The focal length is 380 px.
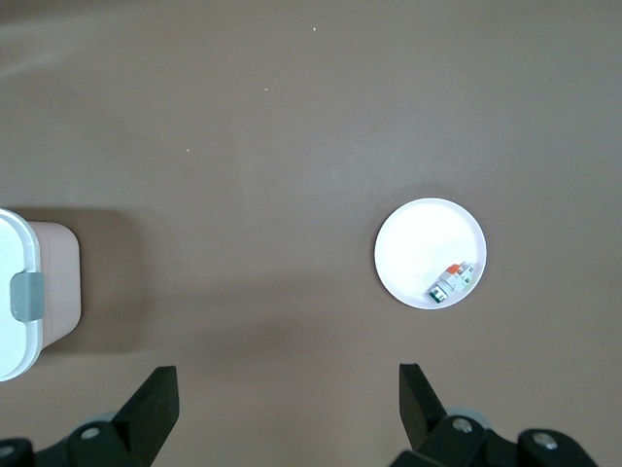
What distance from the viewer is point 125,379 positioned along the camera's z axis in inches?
26.08

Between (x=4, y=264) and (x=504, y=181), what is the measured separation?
2.482ft

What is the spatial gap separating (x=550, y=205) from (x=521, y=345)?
24.4 cm

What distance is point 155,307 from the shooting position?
0.655 metres

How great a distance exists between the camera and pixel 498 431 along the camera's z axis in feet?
2.131

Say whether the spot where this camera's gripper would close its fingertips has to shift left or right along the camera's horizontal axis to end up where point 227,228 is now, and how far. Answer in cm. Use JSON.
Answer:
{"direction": "left", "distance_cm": 13.5}

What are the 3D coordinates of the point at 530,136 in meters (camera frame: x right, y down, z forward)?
(0.363, -0.165, 0.625)

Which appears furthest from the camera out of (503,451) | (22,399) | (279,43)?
(22,399)

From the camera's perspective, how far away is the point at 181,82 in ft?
2.083

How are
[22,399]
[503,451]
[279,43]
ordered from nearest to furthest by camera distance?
[503,451]
[279,43]
[22,399]

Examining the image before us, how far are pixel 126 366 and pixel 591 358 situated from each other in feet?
2.654

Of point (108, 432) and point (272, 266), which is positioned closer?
point (108, 432)

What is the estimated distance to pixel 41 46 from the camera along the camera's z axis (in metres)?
0.639

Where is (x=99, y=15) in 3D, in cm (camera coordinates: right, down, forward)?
(-36.3, -37.4, 63.3)

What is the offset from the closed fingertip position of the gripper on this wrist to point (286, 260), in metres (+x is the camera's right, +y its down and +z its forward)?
(-0.035, -0.017, 0.481)

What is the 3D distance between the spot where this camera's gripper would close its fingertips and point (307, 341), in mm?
503

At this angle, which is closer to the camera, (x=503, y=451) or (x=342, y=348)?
(x=503, y=451)

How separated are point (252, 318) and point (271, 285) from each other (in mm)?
67

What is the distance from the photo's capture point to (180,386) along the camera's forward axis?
66.0cm

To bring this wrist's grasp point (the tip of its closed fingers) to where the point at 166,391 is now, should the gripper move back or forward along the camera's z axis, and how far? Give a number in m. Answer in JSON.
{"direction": "back", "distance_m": 0.026}

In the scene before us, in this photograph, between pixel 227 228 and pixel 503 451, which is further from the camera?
pixel 227 228

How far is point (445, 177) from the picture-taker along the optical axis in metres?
0.632

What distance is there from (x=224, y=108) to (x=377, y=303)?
0.422 m

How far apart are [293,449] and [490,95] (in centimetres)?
69.5

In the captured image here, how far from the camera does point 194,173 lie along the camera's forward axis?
25.28 inches

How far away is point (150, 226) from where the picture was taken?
0.649m

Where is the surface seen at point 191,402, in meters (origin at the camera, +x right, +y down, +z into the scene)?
(-0.215, 0.296, 0.661)
